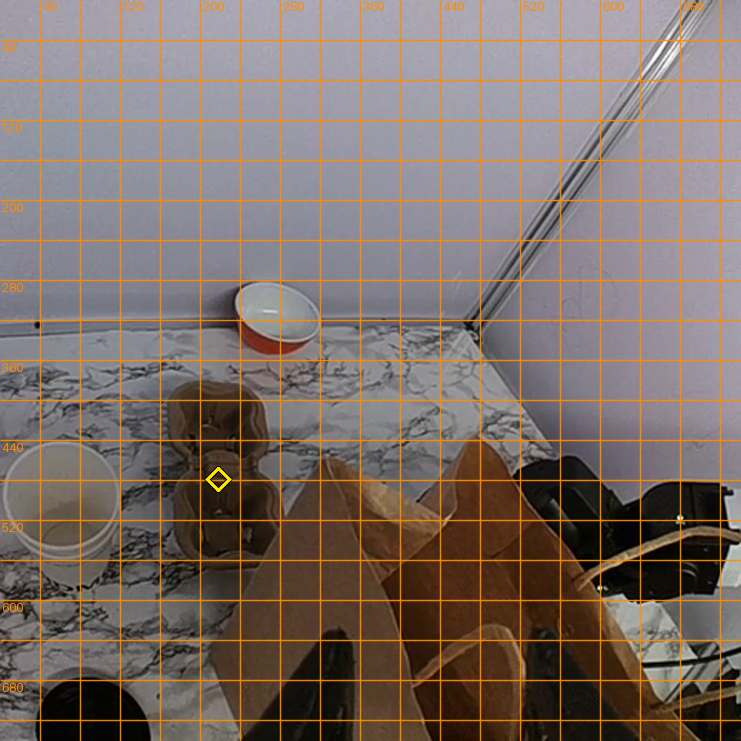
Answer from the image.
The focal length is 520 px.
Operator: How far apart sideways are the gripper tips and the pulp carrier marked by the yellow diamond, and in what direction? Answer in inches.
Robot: 8.1 inches to the left
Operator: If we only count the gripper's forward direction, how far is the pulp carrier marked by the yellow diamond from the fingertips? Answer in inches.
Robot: 12.4 inches
